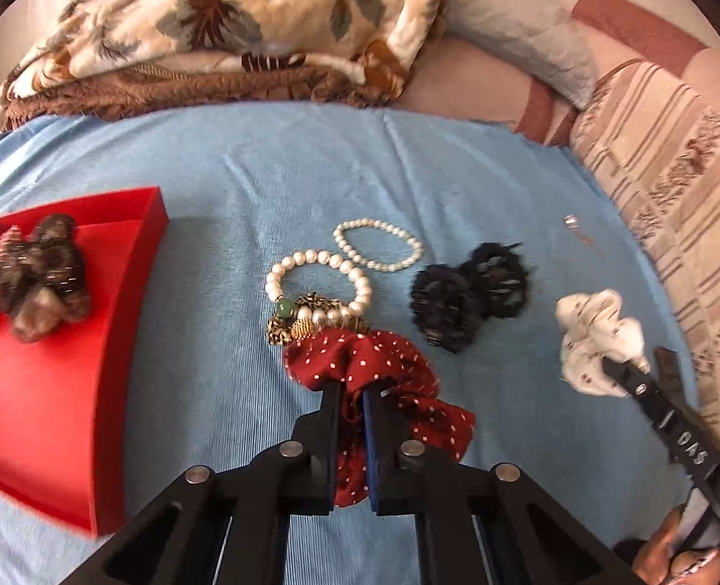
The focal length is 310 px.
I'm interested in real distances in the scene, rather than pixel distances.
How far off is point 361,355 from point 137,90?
0.48 metres

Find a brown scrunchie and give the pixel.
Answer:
[41,279]

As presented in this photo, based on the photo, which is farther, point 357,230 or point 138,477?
point 357,230

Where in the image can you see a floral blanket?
(216, 30)

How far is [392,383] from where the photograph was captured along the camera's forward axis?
111 millimetres

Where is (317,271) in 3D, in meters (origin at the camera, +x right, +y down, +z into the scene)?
(-0.031, -0.015, 0.220)

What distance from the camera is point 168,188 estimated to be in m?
0.23

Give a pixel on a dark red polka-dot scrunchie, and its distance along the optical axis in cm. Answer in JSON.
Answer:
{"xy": [395, 368], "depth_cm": 11.4}

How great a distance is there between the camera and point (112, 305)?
13.2 cm

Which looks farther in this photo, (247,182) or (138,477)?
(247,182)

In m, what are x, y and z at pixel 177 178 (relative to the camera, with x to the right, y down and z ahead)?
(-0.176, -0.114, 0.243)

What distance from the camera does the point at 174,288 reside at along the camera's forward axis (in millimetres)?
188

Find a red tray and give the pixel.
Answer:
(51, 388)

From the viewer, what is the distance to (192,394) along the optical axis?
15.4 cm

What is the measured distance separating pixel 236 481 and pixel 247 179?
0.850 feet

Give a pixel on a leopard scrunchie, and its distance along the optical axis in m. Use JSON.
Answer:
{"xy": [280, 326], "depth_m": 0.185}

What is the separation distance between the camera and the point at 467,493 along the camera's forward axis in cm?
6.2

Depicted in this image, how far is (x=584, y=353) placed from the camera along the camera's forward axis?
16.1 centimetres

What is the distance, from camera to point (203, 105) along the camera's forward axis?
0.33 m

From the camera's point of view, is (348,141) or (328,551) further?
(348,141)

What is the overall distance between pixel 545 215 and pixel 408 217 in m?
0.21

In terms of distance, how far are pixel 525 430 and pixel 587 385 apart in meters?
0.06
